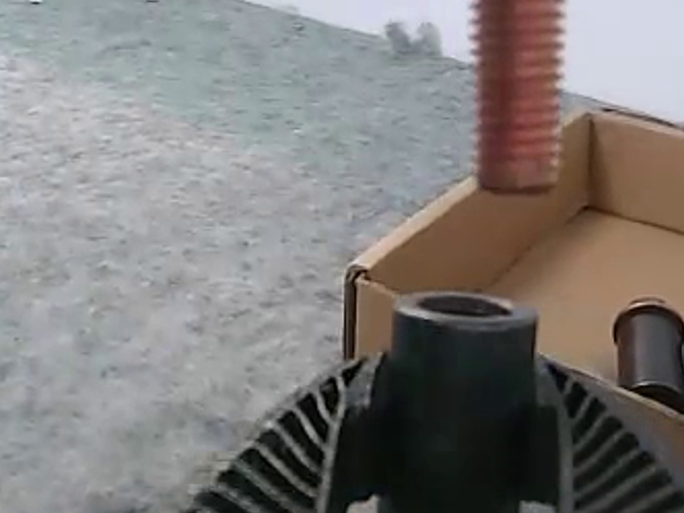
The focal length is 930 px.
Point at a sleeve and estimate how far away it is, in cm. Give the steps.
Location: (454, 501)
Edges: (375, 449), (532, 449)
Size in the image = 532 - 375 = 157 px
Real size ~ 2.0 cm
Distance = focal length * real size / size in the image = 930 * 2.0 / 157 = 11.8 cm
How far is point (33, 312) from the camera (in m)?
0.28
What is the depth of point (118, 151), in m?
0.39
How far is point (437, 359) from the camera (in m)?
0.11
